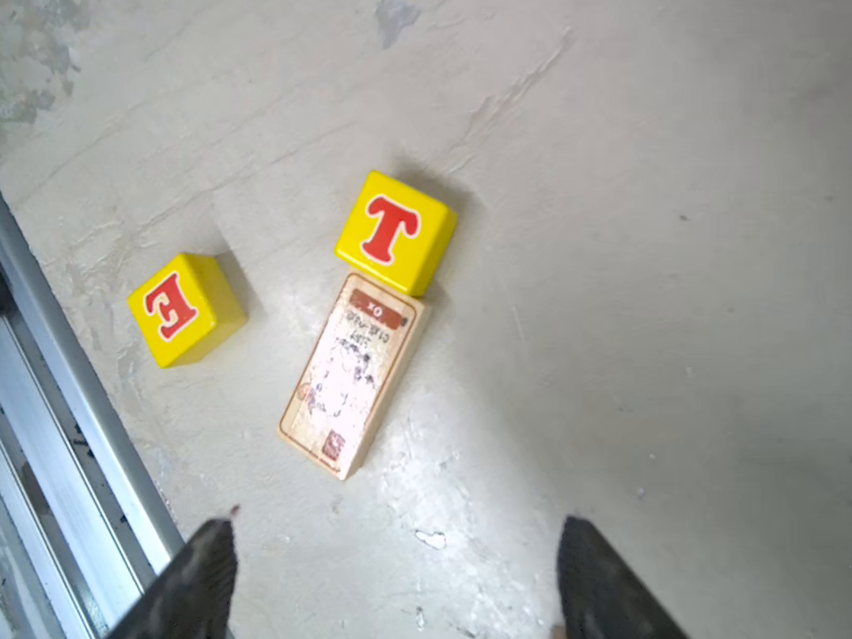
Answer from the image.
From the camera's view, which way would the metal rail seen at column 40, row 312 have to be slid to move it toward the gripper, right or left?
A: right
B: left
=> A: right
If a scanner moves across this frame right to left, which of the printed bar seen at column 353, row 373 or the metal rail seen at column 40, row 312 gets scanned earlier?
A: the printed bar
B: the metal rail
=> A: the printed bar
